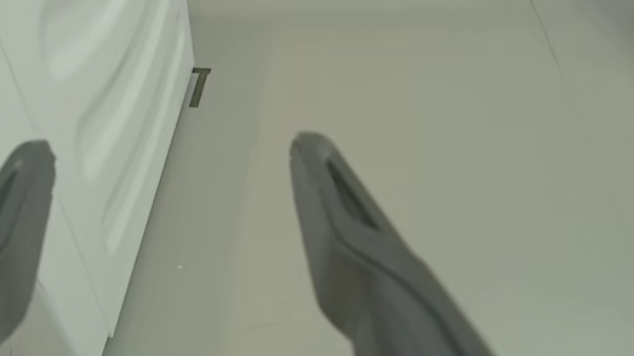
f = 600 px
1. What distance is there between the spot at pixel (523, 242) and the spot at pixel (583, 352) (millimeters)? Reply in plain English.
The estimated distance from the spot at pixel (583, 352) to the spot at pixel (523, 242) is 104 mm.
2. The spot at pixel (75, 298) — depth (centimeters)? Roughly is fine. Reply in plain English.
The range from the camera to the spot at pixel (75, 298) is 41 cm.
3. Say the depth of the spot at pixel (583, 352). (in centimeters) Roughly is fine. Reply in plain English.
The spot at pixel (583, 352) has a depth from the camera of 54 cm.
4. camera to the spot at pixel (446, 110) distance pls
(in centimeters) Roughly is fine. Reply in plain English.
The z-distance from the camera to the spot at pixel (446, 110) is 73 cm.
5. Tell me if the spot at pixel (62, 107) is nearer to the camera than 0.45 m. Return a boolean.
true
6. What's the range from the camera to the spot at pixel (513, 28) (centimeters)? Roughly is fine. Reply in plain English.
The estimated depth of the spot at pixel (513, 28) from the camera is 84 cm.
